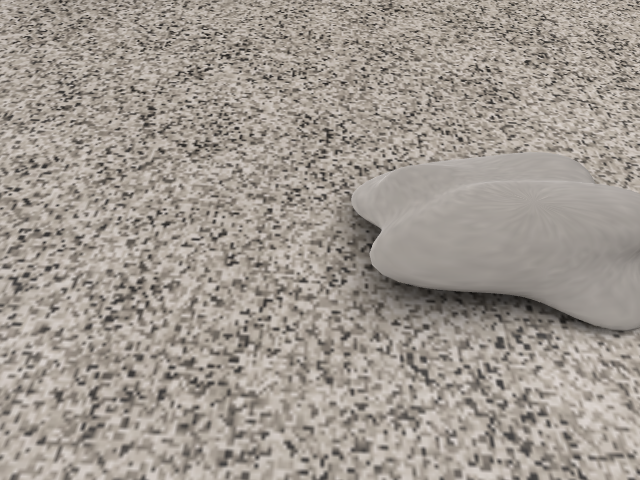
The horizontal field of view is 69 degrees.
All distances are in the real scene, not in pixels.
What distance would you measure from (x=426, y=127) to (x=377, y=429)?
312 millimetres

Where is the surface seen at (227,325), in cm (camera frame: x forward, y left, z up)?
(33.3, 6.7, -6.2)

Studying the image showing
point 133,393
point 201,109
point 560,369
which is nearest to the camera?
point 133,393

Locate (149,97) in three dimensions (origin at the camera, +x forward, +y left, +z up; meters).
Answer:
(0.491, 0.181, 0.151)

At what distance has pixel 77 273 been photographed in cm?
35.4

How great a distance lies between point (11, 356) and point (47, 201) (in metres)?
0.142

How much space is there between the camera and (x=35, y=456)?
0.275m

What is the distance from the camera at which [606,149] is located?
1.552 ft

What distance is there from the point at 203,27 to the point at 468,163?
380 millimetres

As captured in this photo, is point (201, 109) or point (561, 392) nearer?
point (561, 392)

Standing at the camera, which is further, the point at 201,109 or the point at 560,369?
the point at 201,109

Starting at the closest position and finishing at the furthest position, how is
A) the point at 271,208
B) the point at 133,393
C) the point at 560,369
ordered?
the point at 133,393 → the point at 560,369 → the point at 271,208

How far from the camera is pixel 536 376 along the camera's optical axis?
32.0cm

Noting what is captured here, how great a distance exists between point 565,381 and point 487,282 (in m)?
0.084

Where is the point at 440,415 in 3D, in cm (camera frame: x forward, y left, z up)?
(30.1, -7.8, -11.4)

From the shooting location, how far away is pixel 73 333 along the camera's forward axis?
324mm

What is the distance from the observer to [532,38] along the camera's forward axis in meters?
0.604

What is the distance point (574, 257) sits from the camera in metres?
0.354

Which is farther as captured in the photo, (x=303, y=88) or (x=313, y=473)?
(x=303, y=88)

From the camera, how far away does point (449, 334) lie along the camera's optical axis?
1.105 ft

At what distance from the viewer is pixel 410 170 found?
39.6 centimetres

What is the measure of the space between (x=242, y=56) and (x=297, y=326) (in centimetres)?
35.9

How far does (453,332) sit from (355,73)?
0.332m
